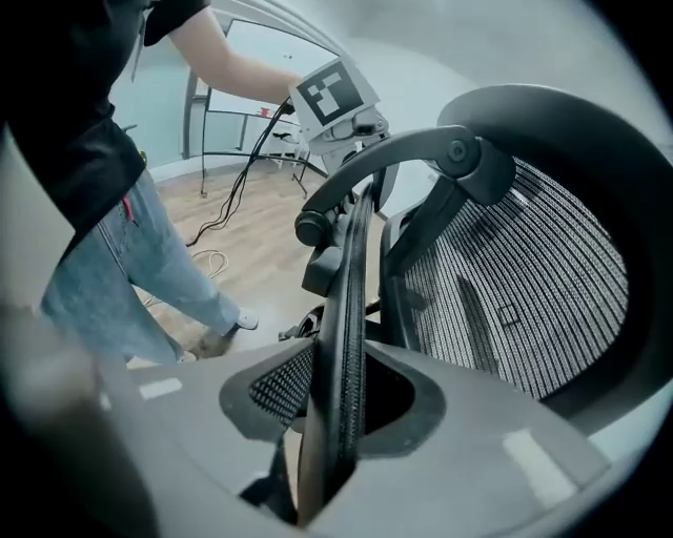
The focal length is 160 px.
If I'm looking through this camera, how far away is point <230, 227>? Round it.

The camera is 132 cm from point <230, 227>.

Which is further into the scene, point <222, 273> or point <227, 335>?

Point <222, 273>.

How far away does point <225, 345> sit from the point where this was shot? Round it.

About 77 cm from the camera.

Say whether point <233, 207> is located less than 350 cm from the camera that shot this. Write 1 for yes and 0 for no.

1

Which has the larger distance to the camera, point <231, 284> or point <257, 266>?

Probably point <257, 266>.

